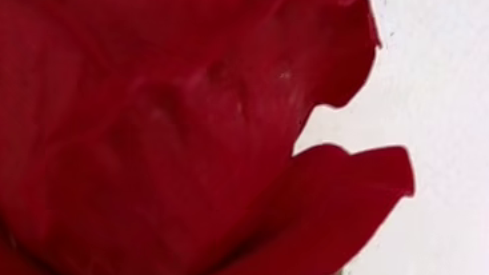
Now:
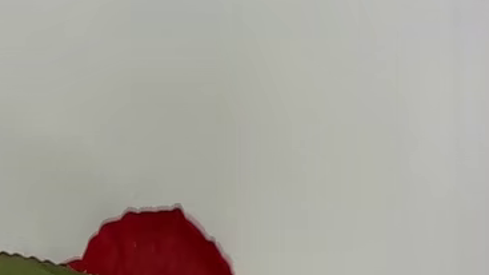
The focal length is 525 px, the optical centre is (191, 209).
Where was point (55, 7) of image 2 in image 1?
out of view
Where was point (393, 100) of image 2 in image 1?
out of view
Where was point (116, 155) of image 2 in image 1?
out of view
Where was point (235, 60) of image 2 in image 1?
out of view
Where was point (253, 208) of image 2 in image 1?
out of view
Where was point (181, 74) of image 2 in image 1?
out of view
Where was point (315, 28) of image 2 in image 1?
out of view
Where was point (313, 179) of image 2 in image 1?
out of view
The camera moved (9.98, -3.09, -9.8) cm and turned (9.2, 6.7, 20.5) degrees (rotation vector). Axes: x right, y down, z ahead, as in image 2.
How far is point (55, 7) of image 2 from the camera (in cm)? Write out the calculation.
Same point in image 1: out of view, so can't triangulate
Depth by eye ≈ 26.0 cm
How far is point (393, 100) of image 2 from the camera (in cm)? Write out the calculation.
Same point in image 1: out of view, so can't triangulate
Depth by eye ≈ 32.9 cm
